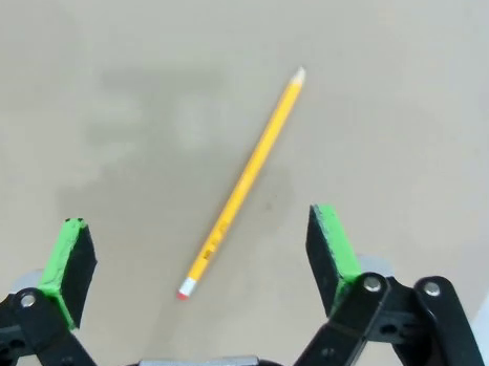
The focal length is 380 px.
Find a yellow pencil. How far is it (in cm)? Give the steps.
Pixel: (243, 181)
Endpoints: (182, 299), (304, 70)
Size in pixels = √((304 − 182)² + (299 − 70)²) = 259 px
Physical size ≈ 18.8 cm
Distance = focal length × physical size / size in pixels = 380 × 18.8 / 259 = 27.6 cm
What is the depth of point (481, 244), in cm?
30.3
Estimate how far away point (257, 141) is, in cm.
26.0
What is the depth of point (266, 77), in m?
0.258
